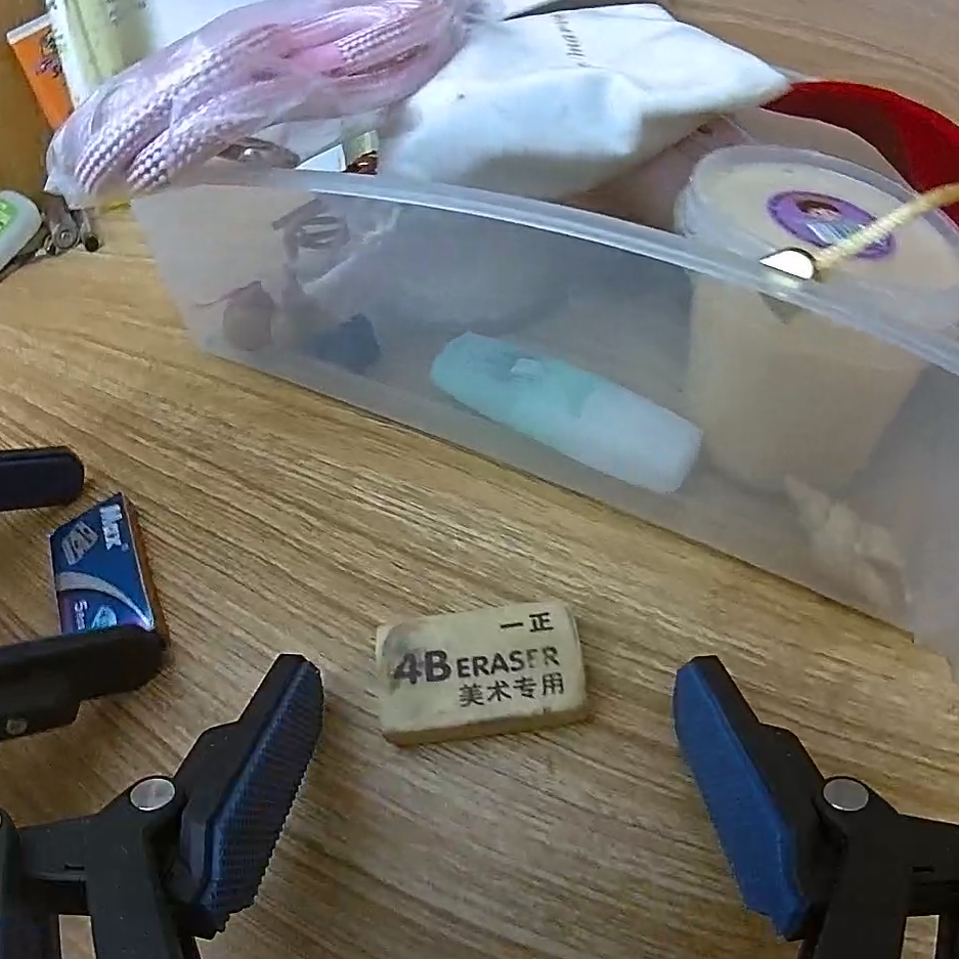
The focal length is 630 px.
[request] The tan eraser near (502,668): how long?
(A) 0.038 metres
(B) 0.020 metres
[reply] A
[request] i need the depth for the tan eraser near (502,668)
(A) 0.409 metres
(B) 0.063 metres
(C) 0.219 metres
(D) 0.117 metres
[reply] D
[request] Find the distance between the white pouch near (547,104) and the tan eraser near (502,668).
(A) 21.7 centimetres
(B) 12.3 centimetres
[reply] B
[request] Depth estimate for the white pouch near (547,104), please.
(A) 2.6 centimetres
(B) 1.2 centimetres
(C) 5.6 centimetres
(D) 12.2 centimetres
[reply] D
